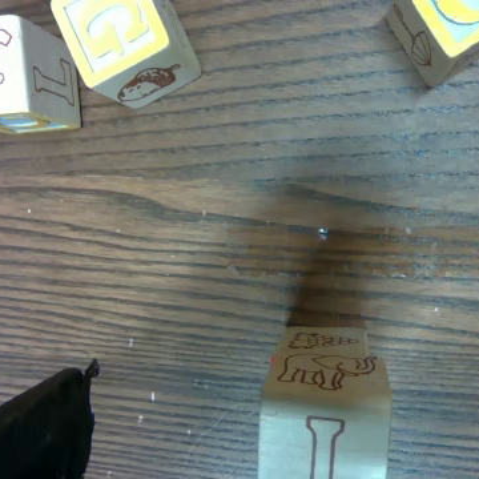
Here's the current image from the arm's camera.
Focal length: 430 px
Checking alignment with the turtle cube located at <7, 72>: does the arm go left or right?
Left
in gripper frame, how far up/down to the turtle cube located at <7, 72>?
Up 6.3 centimetres
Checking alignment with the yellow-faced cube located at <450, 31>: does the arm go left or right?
Right
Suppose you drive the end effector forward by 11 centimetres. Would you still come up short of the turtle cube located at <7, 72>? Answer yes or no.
No
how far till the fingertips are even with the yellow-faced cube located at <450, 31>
6.1 centimetres
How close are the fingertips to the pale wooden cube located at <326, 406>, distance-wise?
0.6 centimetres
